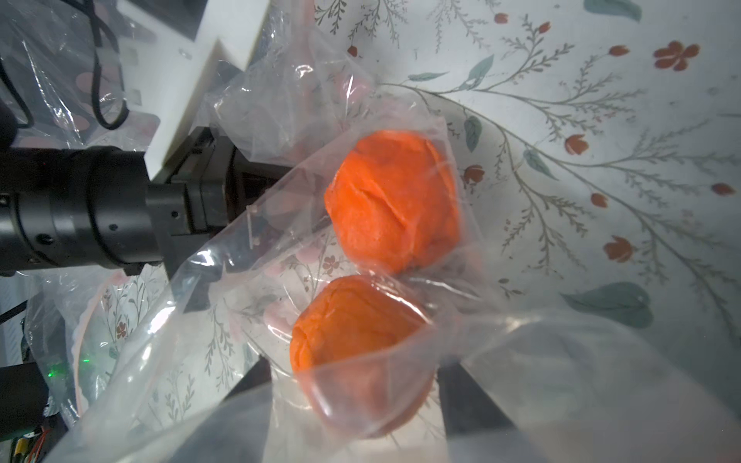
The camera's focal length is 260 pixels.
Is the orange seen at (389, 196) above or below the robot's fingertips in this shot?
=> Above
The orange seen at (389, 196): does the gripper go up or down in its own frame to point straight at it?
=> Up
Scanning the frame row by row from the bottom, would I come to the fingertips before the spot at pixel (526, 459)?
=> Nope
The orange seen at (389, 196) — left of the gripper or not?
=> Nope
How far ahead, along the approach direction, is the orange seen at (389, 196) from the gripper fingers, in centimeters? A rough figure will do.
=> 5 cm
